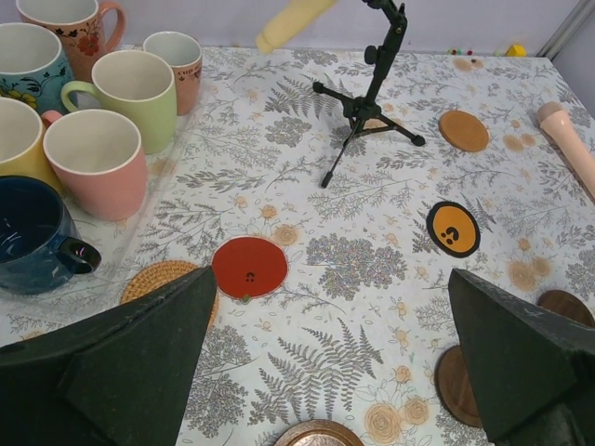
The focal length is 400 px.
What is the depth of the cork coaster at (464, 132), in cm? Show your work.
Real size ≈ 9.2 cm
Opposite edges: (439, 119), (488, 143)
Size in the image = √((488 - 439)² + (143 - 119)²) = 55 px
Depth = focal length · real size / size in the image = 400 · 9.2 / 55 = 66.9 cm
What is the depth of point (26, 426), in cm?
6.0
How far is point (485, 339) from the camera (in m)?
0.115
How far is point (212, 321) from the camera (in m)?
0.421
